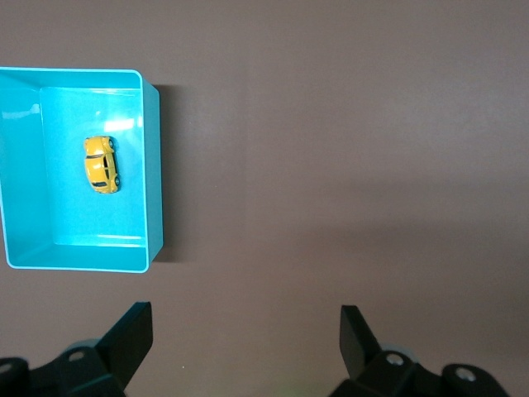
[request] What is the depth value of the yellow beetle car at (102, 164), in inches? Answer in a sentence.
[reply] Measured from the camera, the yellow beetle car at (102, 164) is 22.3 in away.
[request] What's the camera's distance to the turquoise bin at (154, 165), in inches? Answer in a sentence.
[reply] Measured from the camera, the turquoise bin at (154, 165) is 22.3 in away.
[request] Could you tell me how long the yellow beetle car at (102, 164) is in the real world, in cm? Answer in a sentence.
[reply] Based on the photo, the length of the yellow beetle car at (102, 164) is estimated at 10.2 cm.
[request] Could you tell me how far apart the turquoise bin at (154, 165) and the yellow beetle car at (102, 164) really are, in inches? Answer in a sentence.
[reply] The yellow beetle car at (102, 164) lies at a distance from the turquoise bin at (154, 165) of about 3.7 in.
